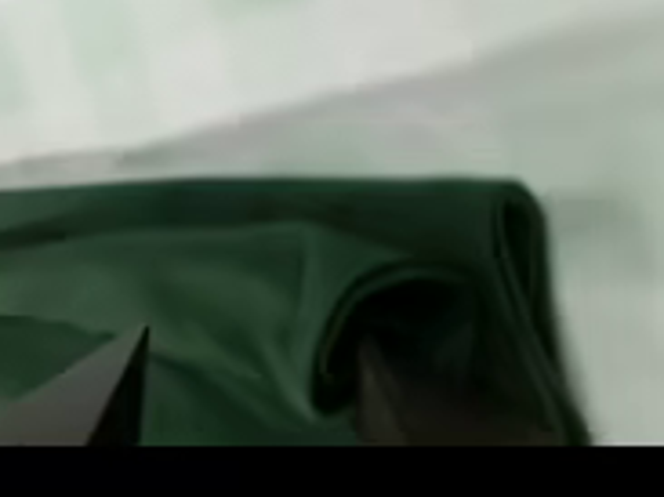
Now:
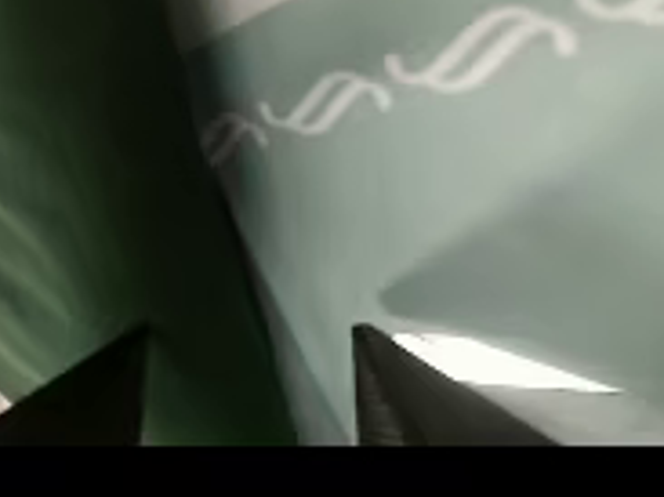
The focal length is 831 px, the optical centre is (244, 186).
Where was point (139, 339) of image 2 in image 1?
on the gripper
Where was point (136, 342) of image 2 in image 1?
on the gripper
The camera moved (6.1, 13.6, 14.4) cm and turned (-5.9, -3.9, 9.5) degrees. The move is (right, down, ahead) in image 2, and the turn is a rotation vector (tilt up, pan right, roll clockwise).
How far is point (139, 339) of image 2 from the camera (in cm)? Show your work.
In image 1: it moves with the camera, so can't triangulate
Depth by eye ~ 18.2 cm
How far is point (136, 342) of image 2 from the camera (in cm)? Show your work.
In image 1: it moves with the camera, so can't triangulate
Depth by eye ~ 17.8 cm
